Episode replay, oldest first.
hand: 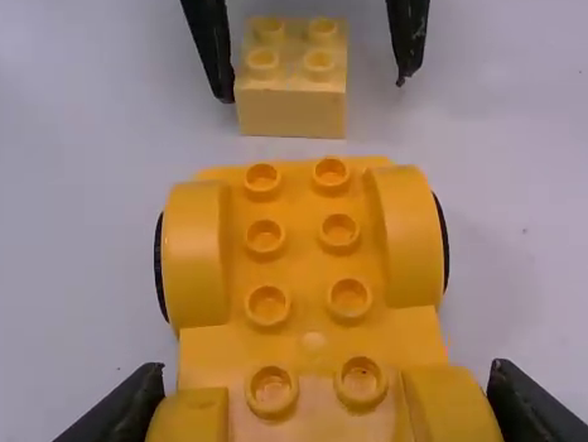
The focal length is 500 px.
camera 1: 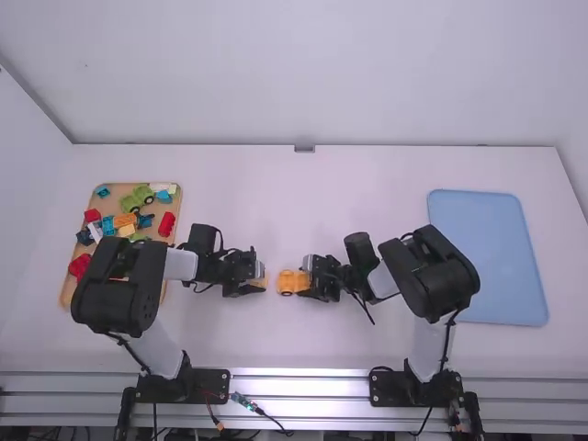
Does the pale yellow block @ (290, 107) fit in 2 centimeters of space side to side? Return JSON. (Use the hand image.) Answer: {"estimate": false}
